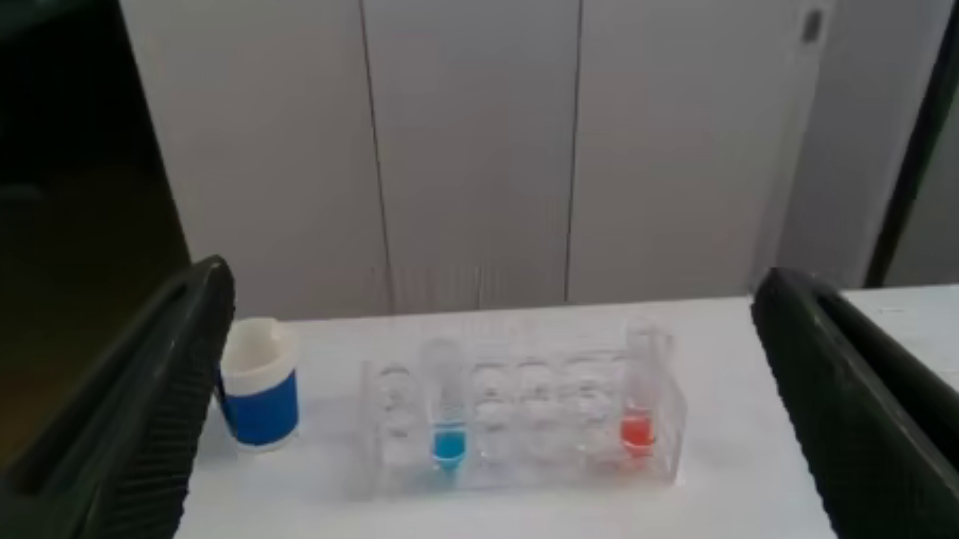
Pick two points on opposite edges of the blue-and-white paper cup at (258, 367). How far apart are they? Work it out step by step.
Physical size ≈ 10.8 cm
Edges: (257, 318), (261, 448)
Size in the image = √((261 - 257)² + (448 - 318)²) = 130 px
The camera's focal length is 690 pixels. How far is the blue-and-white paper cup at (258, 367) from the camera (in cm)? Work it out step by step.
Depth = focal length × physical size / size in the image = 690 × 10.8 / 130 = 57.3 cm
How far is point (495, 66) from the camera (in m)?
1.289
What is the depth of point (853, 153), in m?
1.263
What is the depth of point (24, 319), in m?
2.187
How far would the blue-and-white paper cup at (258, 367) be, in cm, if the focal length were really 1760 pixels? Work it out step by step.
Depth = focal length × physical size / size in the image = 1760 × 10.8 / 130 = 146.2 cm
